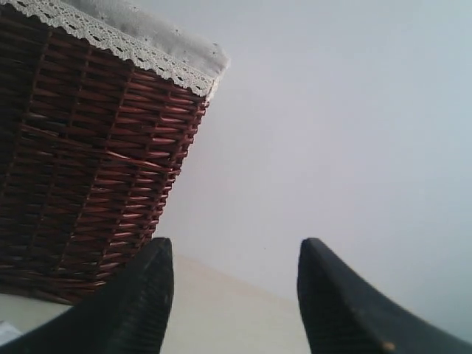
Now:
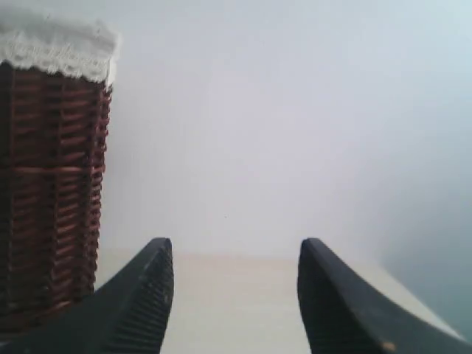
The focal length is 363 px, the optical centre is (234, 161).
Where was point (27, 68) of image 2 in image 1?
[145, 69]
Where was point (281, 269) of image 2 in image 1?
hidden
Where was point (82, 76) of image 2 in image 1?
[189, 87]
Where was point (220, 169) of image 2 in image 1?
[274, 200]
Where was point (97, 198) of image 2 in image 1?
[164, 197]
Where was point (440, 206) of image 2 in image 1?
out of view
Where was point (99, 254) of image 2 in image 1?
hidden
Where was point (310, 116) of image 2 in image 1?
[377, 176]
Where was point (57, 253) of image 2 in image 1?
[115, 235]
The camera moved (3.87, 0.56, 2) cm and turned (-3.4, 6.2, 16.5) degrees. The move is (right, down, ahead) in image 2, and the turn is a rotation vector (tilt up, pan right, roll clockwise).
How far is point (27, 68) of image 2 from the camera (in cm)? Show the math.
Match in image 1: (145, 69)
Lens distortion: small
Corrected for the turn = (145, 69) rotated by (3.4, -6.2, -16.5) degrees = (74, 79)
Disparity in x = 74 - 27 = 47 px
Pixels from centre = 74 - 234 = -160 px
Depth = (focal length * move right - pixels from centre * move ahead) / disparity = (363 * 3.87 - (-160) * 2) / 47 = (1404.81 - (-320)) / 47 = 1724.81 / 47 = 36.7 cm
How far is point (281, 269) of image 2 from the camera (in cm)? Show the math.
Match in image 1: hidden, so can't triangulate
Depth by eye ~ 68.8 cm
